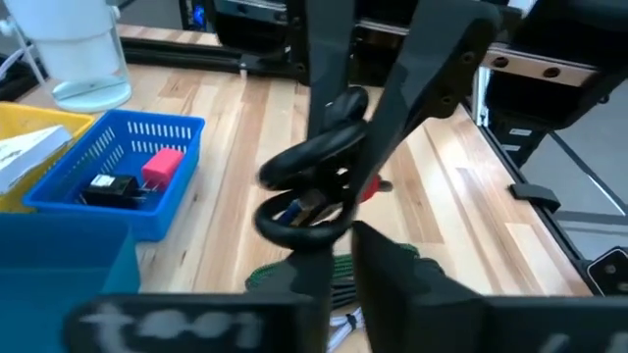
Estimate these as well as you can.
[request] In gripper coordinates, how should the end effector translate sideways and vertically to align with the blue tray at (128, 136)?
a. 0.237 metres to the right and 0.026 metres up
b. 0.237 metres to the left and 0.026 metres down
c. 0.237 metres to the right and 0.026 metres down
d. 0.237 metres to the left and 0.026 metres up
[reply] b
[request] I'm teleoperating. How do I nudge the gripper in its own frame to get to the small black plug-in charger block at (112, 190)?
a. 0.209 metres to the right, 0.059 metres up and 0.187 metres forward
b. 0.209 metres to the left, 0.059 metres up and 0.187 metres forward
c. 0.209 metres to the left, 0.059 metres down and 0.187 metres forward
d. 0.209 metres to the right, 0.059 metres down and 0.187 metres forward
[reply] c
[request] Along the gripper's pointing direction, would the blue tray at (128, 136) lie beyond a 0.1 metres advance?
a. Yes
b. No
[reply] a
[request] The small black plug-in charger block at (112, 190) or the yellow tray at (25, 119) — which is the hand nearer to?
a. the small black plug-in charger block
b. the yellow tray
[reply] a
